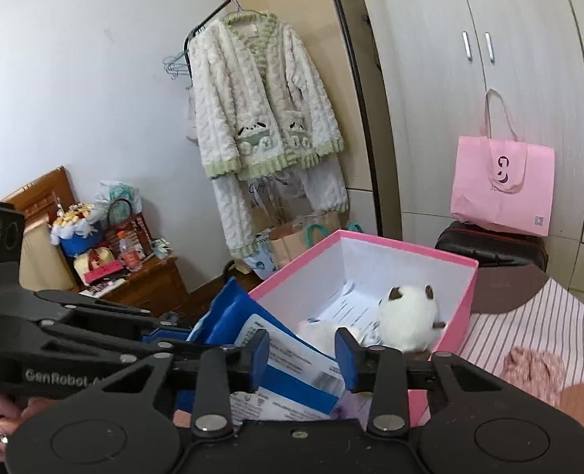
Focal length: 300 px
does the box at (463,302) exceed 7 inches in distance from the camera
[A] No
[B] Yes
B
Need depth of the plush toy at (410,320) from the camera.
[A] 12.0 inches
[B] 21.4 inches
A
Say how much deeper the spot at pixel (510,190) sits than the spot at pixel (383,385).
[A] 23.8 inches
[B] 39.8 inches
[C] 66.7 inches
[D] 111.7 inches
A
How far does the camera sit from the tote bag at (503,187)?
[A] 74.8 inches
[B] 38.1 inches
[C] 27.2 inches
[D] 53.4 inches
C
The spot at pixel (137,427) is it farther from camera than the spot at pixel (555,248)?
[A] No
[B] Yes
A
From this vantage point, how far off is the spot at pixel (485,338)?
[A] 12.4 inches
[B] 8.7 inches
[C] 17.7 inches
A
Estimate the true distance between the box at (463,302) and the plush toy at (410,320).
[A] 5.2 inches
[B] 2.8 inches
B
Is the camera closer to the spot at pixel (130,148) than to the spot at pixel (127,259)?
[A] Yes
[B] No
B
